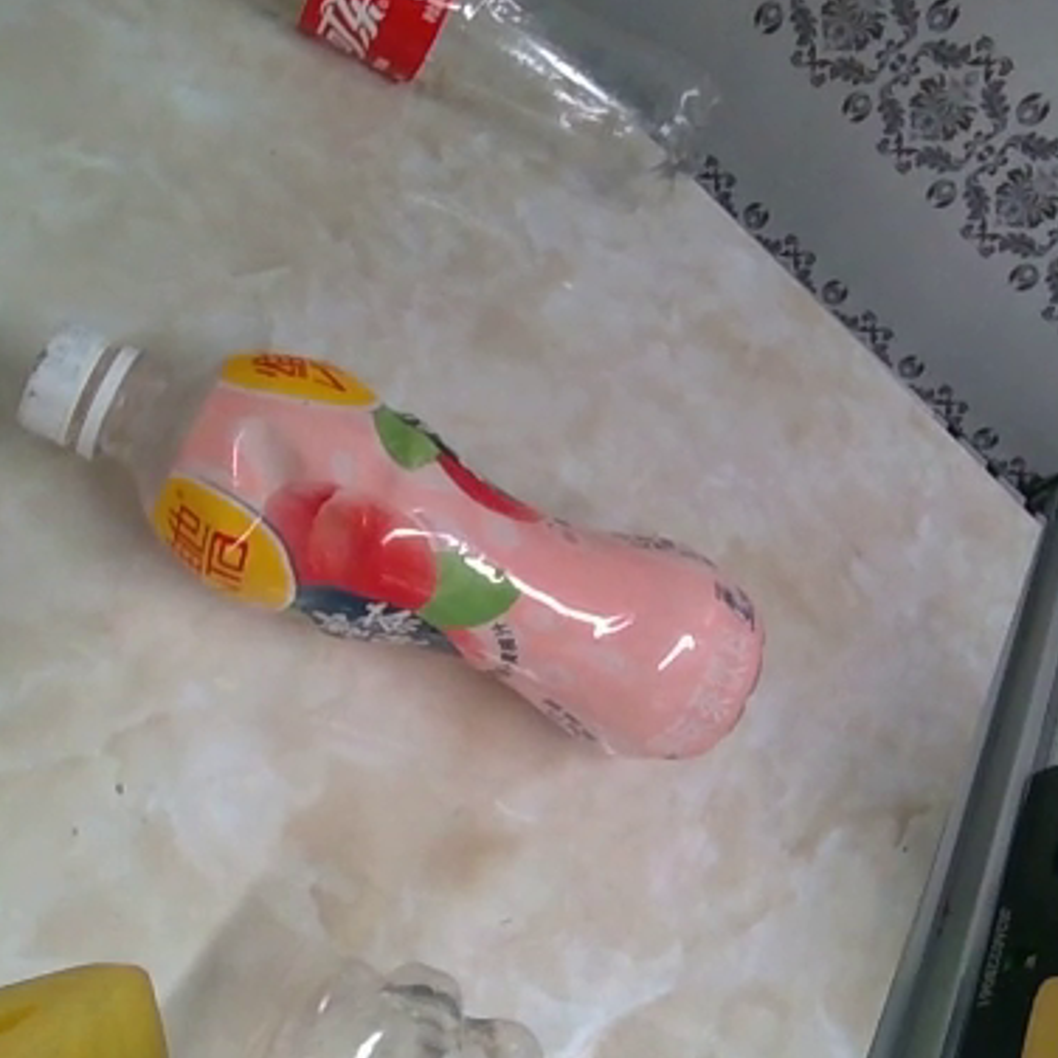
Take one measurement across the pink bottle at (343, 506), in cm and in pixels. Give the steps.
True size ≈ 20.5 cm
Edges: (32, 379), (756, 675)
Size in the image = sqrt((756 - 32)^2 + (675 - 379)^2) = 782 px
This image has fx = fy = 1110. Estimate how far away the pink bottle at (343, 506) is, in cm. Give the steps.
Depth = focal length * true size / size in the image = 1110 * 20.5 / 782 = 29.1 cm
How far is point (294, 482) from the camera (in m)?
0.270
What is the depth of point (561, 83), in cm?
48.5
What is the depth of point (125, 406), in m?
0.274
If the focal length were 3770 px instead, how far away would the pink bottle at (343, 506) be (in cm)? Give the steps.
Depth = focal length * true size / size in the image = 3770 * 20.5 / 782 = 98.8 cm
